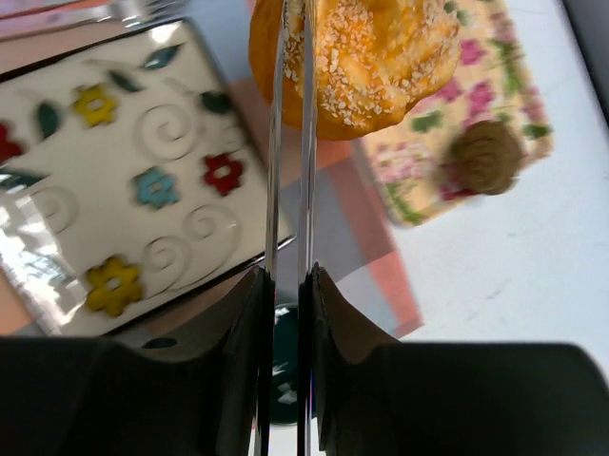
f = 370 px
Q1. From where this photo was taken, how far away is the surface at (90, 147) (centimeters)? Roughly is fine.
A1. Approx. 30 centimetres.

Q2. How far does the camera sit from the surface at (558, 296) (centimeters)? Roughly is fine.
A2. Approx. 43 centimetres.

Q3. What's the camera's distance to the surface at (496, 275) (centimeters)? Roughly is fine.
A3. Approx. 41 centimetres.

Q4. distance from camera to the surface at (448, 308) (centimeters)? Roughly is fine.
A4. Approx. 39 centimetres.

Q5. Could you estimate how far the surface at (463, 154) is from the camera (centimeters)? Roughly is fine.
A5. Approx. 35 centimetres.

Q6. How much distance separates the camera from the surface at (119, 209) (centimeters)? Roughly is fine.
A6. Approx. 30 centimetres.

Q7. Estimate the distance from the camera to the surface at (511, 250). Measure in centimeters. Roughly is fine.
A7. Approx. 41 centimetres.

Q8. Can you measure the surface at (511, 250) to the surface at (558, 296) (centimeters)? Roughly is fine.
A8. Approx. 9 centimetres.

